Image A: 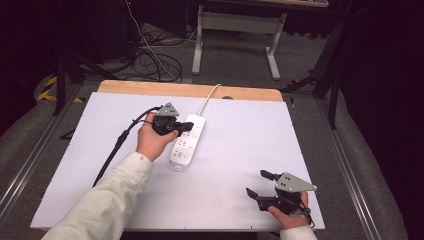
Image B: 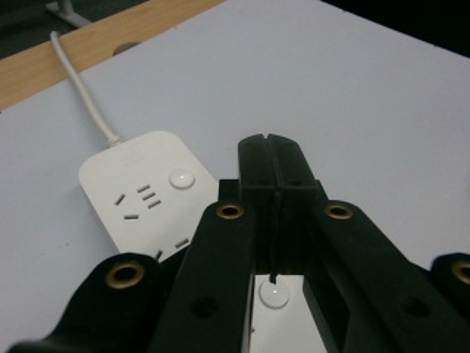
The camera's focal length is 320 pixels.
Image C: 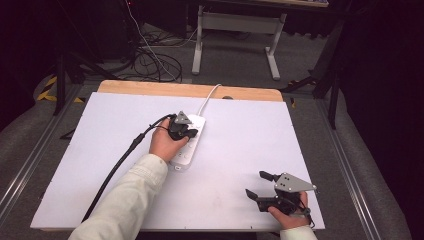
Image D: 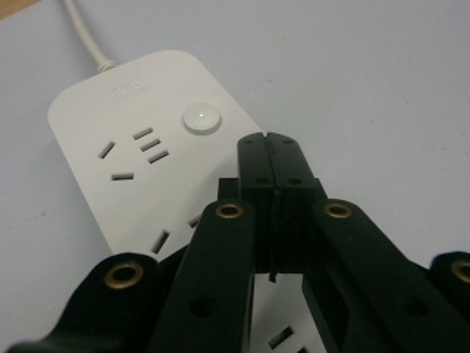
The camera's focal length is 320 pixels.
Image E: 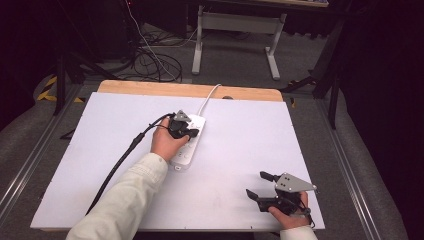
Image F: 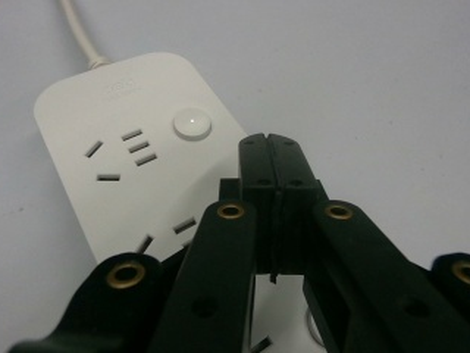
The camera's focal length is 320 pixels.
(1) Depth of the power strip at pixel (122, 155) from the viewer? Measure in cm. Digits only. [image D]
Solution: 11.8
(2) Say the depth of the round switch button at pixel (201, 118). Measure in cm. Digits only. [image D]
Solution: 12.5
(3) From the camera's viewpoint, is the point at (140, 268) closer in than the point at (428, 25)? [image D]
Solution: Yes
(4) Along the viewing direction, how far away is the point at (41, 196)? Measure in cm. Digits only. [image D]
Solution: 14.5
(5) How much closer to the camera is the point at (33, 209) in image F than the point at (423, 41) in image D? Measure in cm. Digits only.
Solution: 6.3
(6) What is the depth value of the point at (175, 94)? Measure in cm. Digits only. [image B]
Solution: 29.1
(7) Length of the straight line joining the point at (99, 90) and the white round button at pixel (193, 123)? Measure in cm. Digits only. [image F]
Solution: 4.2
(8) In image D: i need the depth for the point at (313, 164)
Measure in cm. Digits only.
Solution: 15.4
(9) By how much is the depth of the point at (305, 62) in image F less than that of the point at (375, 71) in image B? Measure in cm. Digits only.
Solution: 14.3
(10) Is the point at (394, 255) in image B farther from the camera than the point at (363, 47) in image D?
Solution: No
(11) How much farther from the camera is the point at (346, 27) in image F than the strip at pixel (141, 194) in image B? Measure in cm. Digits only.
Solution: 3.9
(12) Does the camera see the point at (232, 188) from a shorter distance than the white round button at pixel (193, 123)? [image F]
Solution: Yes
